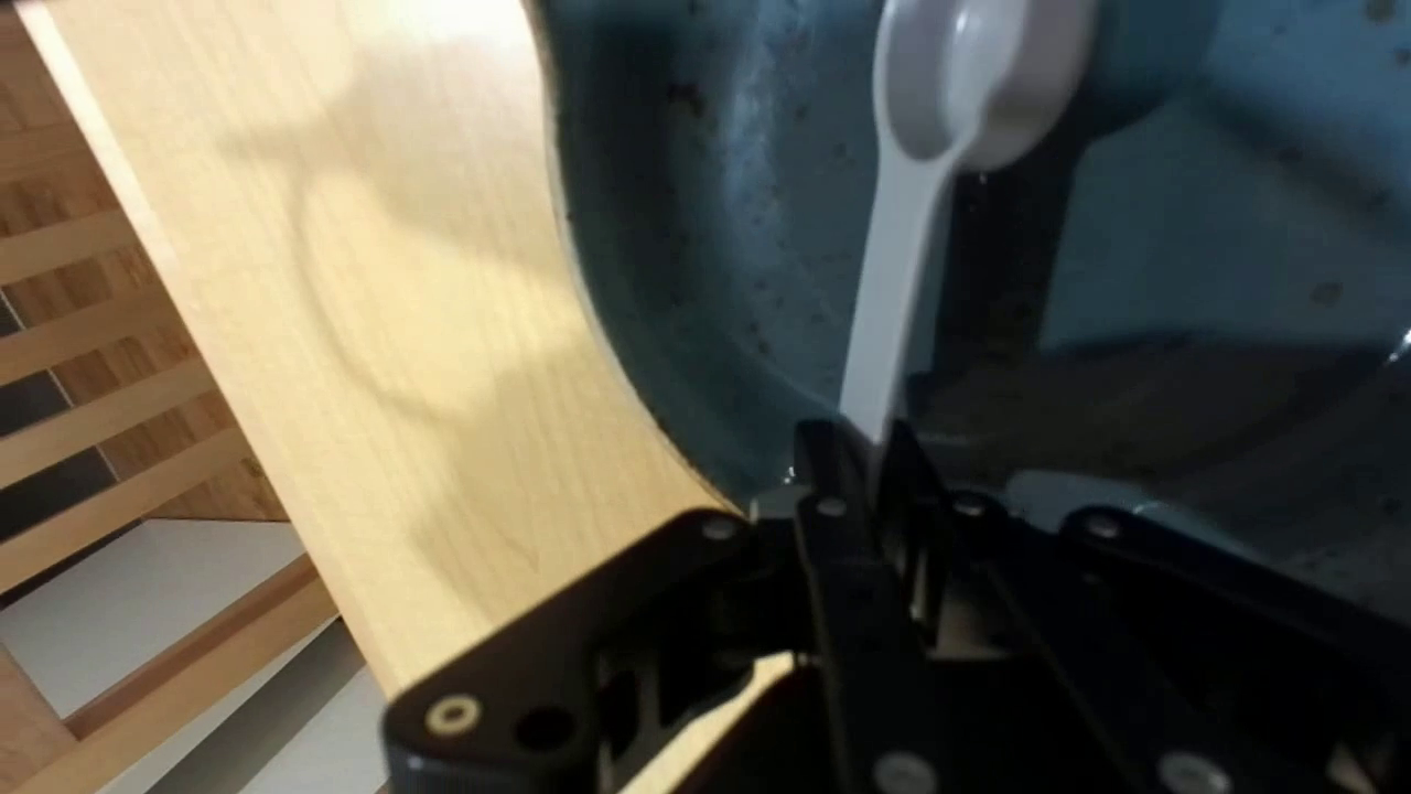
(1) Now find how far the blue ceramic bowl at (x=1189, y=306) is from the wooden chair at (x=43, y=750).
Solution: 53.4 cm.
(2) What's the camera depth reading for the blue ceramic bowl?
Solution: 15.7 cm.
